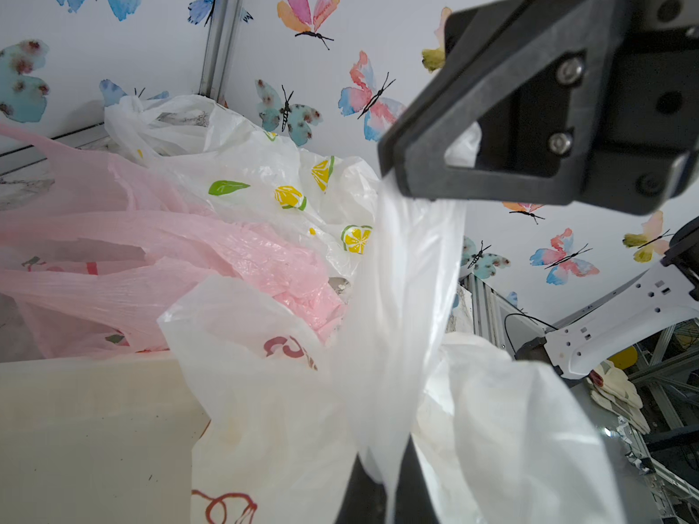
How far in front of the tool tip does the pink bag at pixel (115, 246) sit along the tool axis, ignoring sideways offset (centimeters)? About 13 cm.
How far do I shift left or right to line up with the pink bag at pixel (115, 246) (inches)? 7 in left to line up with the pink bag at pixel (115, 246).
